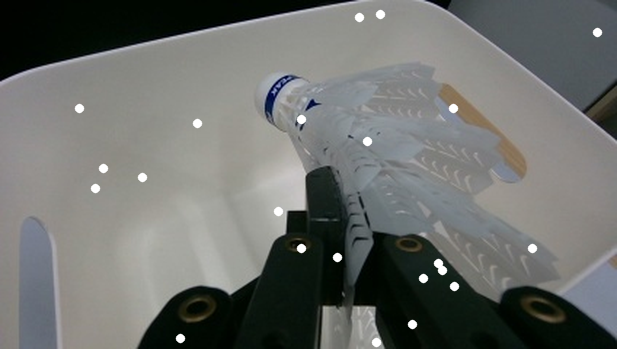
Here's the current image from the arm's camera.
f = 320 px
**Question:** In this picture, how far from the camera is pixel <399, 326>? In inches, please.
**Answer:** 2.4

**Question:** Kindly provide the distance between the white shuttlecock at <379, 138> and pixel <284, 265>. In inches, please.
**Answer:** 3.1

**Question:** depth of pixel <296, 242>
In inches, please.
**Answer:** 2.8

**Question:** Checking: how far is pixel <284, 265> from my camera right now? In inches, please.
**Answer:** 2.4

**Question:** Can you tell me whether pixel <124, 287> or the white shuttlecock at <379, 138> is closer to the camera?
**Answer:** white shuttlecock at <379, 138>

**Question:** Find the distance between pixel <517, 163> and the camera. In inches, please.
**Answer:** 7.4

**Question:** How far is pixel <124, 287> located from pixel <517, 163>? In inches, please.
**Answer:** 10.5

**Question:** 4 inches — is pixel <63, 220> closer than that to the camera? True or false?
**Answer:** false

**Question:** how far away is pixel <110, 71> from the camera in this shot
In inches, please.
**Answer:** 6.3

